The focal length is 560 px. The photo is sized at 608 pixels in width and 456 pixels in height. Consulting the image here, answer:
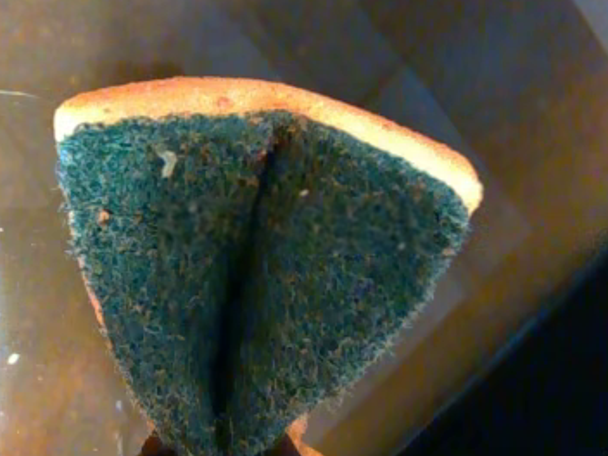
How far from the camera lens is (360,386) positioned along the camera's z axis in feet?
0.510

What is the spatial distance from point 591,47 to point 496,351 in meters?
0.083

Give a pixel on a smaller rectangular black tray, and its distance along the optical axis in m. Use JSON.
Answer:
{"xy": [601, 354], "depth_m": 0.149}

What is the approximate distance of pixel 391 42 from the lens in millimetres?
138

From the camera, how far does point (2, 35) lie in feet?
0.358

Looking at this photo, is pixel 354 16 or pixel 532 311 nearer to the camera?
pixel 354 16

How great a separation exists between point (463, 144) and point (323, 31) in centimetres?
4.6

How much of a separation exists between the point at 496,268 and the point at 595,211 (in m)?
0.032

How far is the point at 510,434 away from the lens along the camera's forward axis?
148mm

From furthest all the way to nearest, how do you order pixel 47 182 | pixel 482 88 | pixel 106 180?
pixel 482 88 > pixel 47 182 > pixel 106 180

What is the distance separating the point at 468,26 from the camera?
0.471 ft

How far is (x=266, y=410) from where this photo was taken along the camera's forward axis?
0.244ft

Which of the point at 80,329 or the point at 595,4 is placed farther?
the point at 595,4

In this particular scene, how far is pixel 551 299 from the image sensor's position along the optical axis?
0.547 feet

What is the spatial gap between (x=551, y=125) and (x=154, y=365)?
125 mm

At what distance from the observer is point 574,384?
0.148 meters

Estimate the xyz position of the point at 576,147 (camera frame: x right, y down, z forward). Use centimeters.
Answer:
(7.0, -2.1, 16.0)

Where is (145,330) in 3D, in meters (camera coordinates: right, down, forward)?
(-0.022, 0.014, 0.074)
